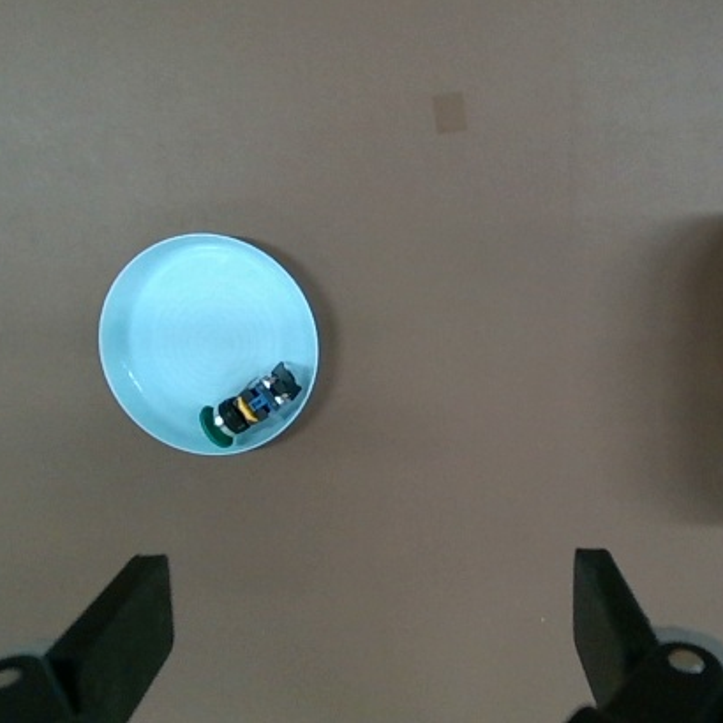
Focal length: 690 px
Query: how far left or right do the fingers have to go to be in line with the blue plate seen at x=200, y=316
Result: Left by 17.4 cm.
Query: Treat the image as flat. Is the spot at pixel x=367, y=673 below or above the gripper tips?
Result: Below.
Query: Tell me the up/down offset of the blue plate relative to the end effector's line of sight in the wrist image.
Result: Up by 1.9 cm.
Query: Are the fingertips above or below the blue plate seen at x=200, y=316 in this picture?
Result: Below.
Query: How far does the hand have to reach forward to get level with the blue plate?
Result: 40.8 cm.
